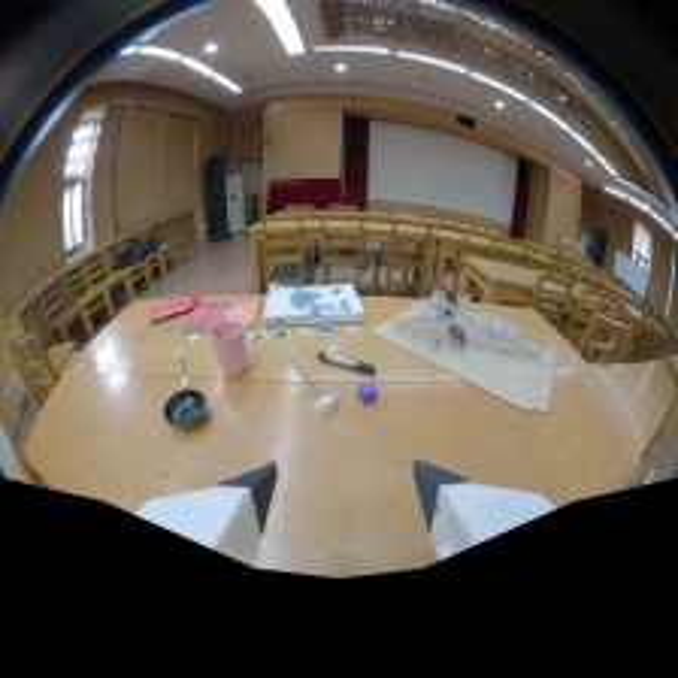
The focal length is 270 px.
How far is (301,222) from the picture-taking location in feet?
7.061

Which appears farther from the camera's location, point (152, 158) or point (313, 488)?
point (152, 158)

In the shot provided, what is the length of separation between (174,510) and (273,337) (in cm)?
63.0

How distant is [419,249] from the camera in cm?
263.0

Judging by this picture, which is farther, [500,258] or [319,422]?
[500,258]

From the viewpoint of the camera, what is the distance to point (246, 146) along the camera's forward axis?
493.4 centimetres

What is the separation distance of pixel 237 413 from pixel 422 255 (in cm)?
259.3

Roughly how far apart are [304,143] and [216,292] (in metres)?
4.414

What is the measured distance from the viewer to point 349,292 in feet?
2.800

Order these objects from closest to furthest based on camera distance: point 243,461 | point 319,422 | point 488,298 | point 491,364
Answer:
point 243,461 → point 319,422 → point 491,364 → point 488,298

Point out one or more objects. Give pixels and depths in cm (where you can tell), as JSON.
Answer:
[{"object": "book", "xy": [313, 304], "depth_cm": 77.3}, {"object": "wooden table", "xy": [455, 440], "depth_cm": 42.1}, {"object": "black marker", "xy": [346, 361], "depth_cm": 58.0}, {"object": "purple block", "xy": [367, 394], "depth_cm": 49.0}, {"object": "small black pan", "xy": [186, 407], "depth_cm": 45.1}, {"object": "clear plastic sheet", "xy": [476, 346]}]

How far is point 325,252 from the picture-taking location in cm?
246.1

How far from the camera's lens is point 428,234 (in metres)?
2.211

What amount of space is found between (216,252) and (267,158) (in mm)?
2728

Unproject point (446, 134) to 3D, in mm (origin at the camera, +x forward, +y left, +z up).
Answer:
(4886, -2838, 5465)

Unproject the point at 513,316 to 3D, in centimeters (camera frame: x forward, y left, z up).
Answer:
(85.8, -67.0, 9.5)

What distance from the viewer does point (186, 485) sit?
1.044ft

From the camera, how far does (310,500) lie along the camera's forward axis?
1.079 feet
